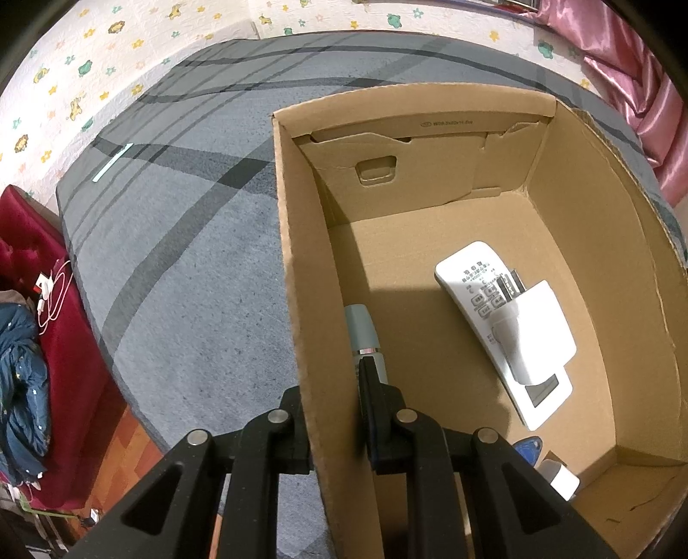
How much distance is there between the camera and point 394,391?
9.5cm

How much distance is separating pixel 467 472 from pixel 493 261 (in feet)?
0.474

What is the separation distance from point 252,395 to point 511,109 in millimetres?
283

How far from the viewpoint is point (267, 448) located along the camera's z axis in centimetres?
6.4

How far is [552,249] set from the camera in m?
0.182

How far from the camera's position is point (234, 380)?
0.183 meters

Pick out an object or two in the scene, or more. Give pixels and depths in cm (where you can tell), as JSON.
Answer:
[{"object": "white plug adapter", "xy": [538, 331], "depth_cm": 11.7}, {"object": "pale blue-grey tube", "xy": [363, 329], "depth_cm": 16.5}, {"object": "red seat", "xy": [39, 267]}, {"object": "cardboard box", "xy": [301, 267], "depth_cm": 9.3}, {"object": "white remote control", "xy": [473, 284], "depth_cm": 15.9}, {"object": "white play mat", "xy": [108, 56]}]

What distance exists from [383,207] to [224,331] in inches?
6.57

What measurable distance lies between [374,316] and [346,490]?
132mm

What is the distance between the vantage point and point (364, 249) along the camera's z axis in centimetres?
21.2

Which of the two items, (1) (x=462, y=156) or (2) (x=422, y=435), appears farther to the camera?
(1) (x=462, y=156)

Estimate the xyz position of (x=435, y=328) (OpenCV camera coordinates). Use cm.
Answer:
(6.7, 2.2, 17.7)

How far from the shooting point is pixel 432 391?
160 millimetres

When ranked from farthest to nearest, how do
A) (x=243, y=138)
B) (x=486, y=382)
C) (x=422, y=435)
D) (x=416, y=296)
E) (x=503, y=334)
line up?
(x=243, y=138)
(x=416, y=296)
(x=486, y=382)
(x=503, y=334)
(x=422, y=435)

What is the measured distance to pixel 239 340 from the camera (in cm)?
19.6

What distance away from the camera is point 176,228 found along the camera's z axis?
0.887ft

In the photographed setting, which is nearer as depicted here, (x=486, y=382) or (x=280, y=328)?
(x=486, y=382)

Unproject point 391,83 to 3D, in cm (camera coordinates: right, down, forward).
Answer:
(9.5, -38.5, 35.9)
